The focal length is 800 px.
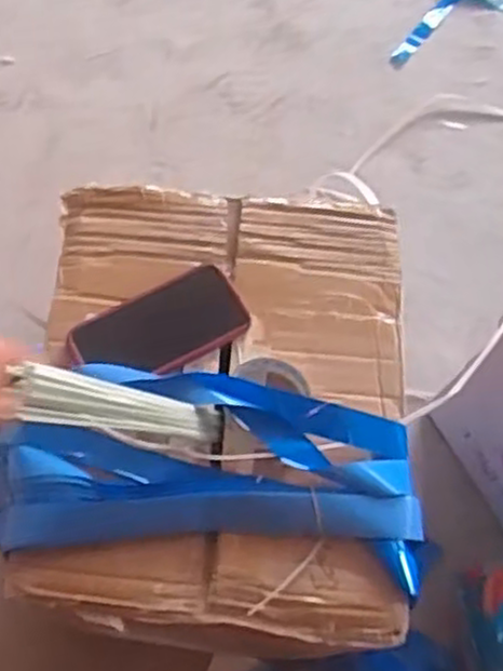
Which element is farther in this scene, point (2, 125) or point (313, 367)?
point (2, 125)

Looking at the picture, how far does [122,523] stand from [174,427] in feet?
0.325

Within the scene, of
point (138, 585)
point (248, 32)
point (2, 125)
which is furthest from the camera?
point (248, 32)

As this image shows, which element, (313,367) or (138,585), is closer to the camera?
(138,585)

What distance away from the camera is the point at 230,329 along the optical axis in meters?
0.780

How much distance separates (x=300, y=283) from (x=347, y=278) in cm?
4.8

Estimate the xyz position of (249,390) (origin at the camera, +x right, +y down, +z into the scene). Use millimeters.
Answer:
(-4, 49, 725)

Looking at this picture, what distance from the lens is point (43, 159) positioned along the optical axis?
122.6cm

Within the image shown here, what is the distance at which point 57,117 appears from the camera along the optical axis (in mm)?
1268

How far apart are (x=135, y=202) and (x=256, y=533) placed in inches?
14.10

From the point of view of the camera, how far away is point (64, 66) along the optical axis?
4.412 feet

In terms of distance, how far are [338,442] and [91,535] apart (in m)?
0.235

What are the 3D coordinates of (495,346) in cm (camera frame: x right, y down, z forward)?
(25.4, 1.0, 88.0)

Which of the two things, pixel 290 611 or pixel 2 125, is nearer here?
pixel 290 611

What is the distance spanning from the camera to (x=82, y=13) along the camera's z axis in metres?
1.406

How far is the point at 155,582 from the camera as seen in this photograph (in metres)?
0.686

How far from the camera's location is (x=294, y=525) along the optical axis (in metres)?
0.711

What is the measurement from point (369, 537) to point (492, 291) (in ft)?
2.143

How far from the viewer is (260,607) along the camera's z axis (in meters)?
0.682

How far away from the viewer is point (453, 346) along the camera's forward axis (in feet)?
3.955

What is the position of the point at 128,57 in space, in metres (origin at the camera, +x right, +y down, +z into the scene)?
(-0.217, -0.485, 1.369)

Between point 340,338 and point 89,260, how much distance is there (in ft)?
0.872

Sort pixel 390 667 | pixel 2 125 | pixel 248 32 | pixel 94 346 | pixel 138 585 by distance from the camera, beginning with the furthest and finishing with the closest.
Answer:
pixel 248 32 > pixel 2 125 > pixel 390 667 > pixel 94 346 > pixel 138 585
